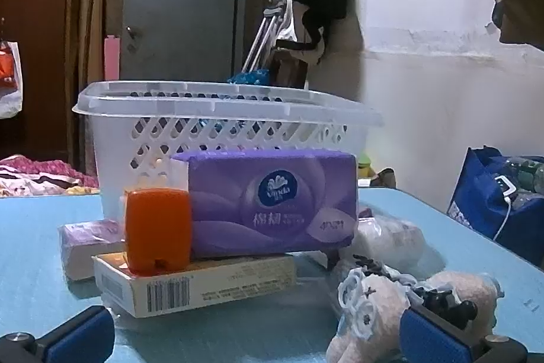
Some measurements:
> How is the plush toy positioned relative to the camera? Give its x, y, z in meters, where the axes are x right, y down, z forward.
(0.063, 0.051, 0.212)
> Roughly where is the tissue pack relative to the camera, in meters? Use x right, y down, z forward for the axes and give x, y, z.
(0.010, -0.004, 0.282)
